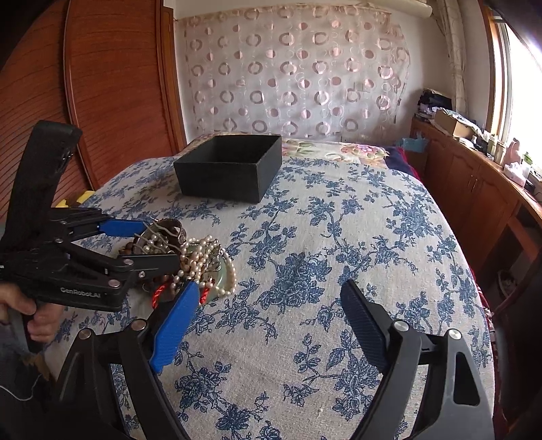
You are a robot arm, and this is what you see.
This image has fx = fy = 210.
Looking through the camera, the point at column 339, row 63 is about 1.412 metres away.
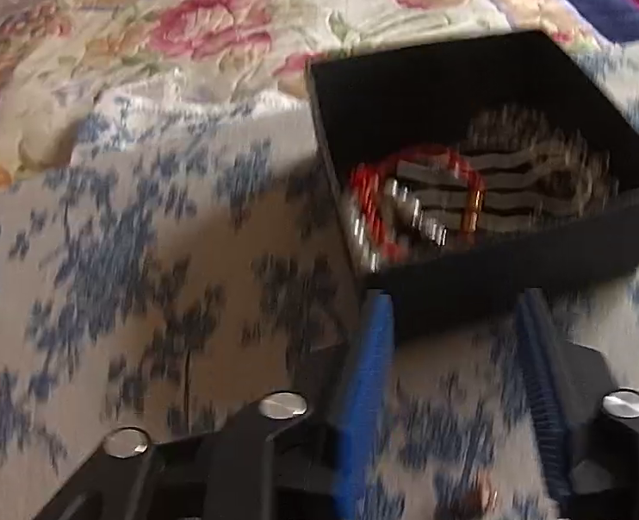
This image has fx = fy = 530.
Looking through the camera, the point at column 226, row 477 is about 0.072 metres away.
